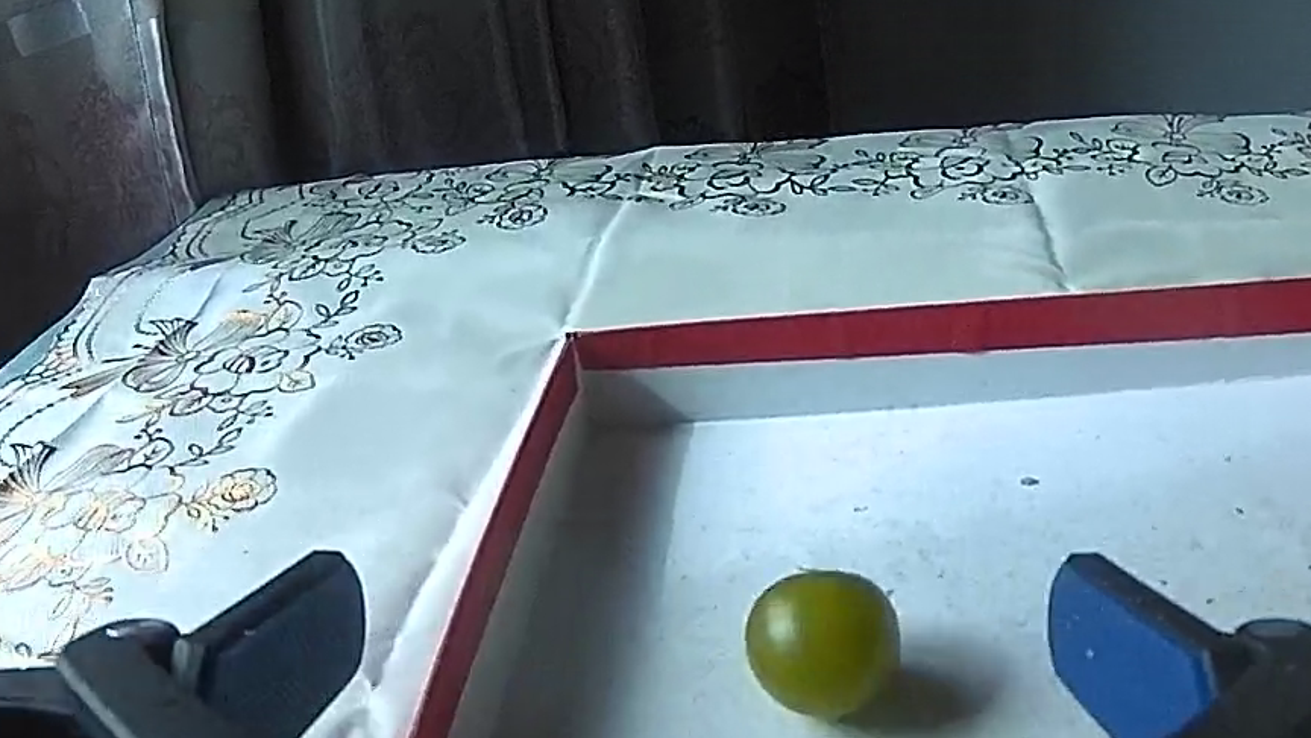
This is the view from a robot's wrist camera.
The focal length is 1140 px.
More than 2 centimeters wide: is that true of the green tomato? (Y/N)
Y.
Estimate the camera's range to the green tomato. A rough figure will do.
23 centimeters or so.
